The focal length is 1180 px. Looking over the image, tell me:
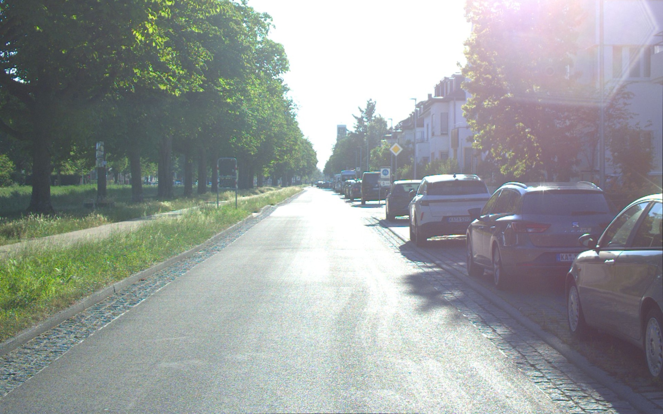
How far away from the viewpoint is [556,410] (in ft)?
25.7

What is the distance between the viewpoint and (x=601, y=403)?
319 inches

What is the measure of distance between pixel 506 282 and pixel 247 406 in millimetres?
8412

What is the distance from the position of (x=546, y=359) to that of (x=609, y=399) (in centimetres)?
172

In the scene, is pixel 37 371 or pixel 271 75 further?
pixel 271 75

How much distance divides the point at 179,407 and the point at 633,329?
14.7 feet

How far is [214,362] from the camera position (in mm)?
9573

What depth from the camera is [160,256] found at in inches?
795

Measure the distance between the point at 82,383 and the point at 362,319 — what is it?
14.5 feet

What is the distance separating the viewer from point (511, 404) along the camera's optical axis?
8.02 m

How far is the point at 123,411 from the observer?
297 inches

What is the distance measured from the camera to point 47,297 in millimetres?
13272

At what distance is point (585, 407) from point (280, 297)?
269 inches

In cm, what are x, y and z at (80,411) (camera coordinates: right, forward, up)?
(-160, 762, -134)

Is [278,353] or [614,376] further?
[278,353]

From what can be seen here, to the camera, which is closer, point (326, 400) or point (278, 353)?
point (326, 400)

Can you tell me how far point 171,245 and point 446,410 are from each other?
608 inches

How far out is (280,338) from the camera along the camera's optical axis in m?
10.9

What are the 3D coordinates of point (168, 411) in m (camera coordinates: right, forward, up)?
(-1.03, 7.60, -1.33)

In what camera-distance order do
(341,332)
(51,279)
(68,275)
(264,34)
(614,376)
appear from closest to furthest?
(614,376), (341,332), (51,279), (68,275), (264,34)

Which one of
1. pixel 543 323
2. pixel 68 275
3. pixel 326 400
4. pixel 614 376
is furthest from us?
pixel 68 275

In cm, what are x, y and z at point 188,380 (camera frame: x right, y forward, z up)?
(-102, 860, -128)

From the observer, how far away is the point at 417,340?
10.9m
